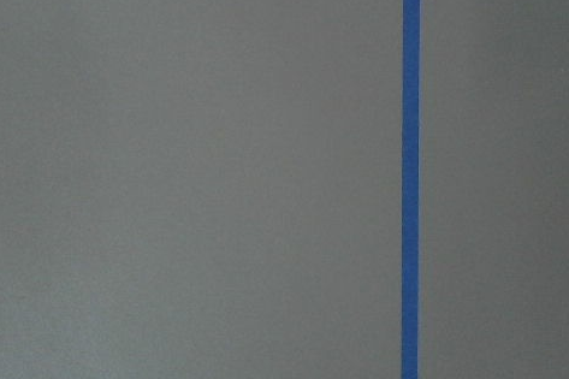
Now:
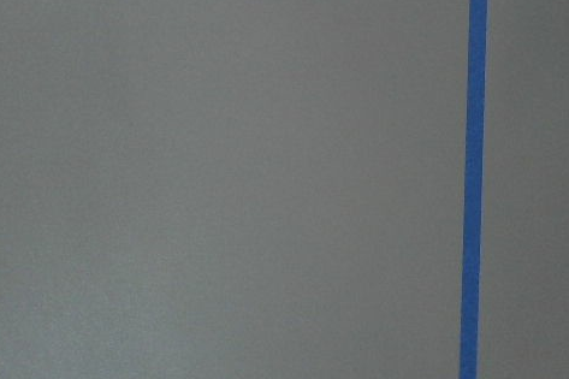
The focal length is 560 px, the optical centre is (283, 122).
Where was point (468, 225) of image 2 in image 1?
[406, 234]
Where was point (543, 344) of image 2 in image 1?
[478, 346]
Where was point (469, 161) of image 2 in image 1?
[406, 173]
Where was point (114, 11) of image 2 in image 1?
[56, 30]
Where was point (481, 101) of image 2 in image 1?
[416, 115]
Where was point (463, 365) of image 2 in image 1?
[404, 369]
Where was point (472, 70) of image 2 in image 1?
[406, 85]
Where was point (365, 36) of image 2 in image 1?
[304, 53]
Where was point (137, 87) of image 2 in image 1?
[80, 105]
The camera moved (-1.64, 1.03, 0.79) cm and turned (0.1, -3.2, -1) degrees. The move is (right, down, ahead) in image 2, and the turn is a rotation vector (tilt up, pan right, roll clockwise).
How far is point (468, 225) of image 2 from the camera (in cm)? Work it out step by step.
In image 1: (406, 234)
Lens distortion: small
With the camera's turn undone = (406, 234) rotated by (-0.1, 3.2, 1) degrees = (437, 239)
Shift in x = 437 - 468 = -31 px
Pixels from centre = 437 - 283 = 154 px
Depth = (focal length * move right - pixels from centre * move ahead) / shift = (560 * (-1.64) - 154 * 0.79) / (-31) = (-918.4 - 121.66) / (-31) = -1040.06 / (-31) = 33.6 cm
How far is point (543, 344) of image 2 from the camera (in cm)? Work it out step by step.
In image 1: (478, 346)
Lens distortion: small
With the camera's turn undone = (478, 346) rotated by (-0.1, 3.2, 1) degrees = (510, 356)
Shift in x = 510 - 543 = -33 px
Pixels from centre = 510 - 283 = 227 px
Depth = (focal length * move right - pixels from centre * move ahead) / shift = (560 * (-1.64) - 227 * 0.79) / (-33) = (-918.4 - 179.33) / (-33) = -1097.73 / (-33) = 33.3 cm
